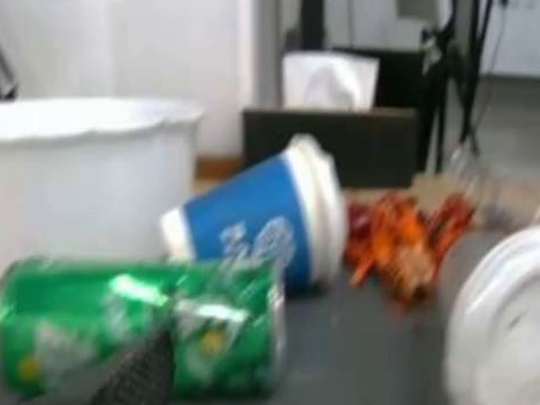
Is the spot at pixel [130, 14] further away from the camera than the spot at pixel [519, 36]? no
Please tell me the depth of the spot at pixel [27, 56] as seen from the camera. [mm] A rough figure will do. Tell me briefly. Approximately 840 mm.
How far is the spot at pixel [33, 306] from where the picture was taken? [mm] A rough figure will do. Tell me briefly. Somewhere near 296 mm.
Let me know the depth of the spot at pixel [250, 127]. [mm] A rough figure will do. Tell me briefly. Approximately 711 mm.
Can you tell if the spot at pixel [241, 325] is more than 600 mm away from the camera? no
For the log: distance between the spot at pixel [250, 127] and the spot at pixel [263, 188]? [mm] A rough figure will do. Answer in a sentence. I get 312 mm.
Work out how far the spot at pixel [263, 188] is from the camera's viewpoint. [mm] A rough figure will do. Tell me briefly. Roughly 405 mm from the viewpoint.
